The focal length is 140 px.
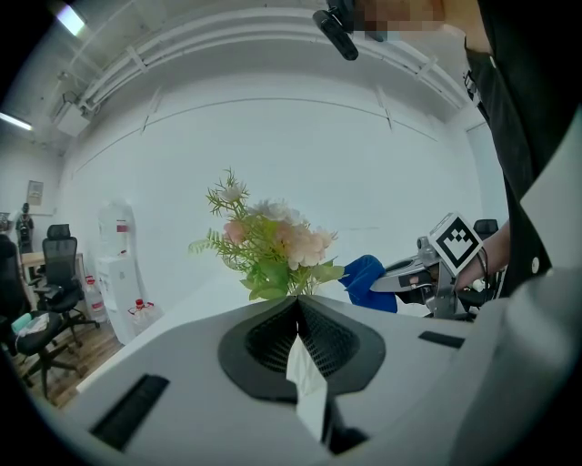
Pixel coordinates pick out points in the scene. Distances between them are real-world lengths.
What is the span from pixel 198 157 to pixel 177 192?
32.3 cm

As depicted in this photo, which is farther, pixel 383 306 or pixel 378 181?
pixel 378 181

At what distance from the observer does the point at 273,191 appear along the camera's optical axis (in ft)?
3.049

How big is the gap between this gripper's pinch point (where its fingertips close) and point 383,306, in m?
0.176

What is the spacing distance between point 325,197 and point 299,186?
197 millimetres

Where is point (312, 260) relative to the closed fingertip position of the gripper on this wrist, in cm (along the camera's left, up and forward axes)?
(-1.5, 1.8, 5.2)

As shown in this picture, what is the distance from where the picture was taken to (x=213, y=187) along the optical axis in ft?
2.989

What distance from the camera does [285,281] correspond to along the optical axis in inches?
6.70

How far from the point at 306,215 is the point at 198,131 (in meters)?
1.174

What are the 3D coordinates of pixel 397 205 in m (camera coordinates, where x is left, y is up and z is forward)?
(-0.842, 0.207, 0.938)

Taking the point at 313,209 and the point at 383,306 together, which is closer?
the point at 383,306

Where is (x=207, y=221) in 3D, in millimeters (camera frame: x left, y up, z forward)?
(620, 69, 909)

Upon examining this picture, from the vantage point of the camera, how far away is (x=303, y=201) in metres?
0.935

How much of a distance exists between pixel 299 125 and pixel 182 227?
3.992ft

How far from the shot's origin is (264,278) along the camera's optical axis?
166mm

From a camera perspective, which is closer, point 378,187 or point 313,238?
point 313,238

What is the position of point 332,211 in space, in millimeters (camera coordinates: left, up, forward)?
(-278, 136, 939)

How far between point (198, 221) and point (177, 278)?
0.508 meters

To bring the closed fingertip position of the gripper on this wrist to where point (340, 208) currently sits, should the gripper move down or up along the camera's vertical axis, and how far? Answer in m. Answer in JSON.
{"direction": "up", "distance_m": 0.211}

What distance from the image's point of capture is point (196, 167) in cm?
89.7

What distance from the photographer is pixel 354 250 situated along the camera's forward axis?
941 millimetres

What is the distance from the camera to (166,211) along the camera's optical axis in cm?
88.3

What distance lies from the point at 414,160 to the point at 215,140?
1.746m

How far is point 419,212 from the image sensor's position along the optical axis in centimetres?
95.1

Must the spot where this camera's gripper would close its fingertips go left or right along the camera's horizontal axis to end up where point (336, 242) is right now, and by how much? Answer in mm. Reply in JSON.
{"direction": "right", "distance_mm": 294}
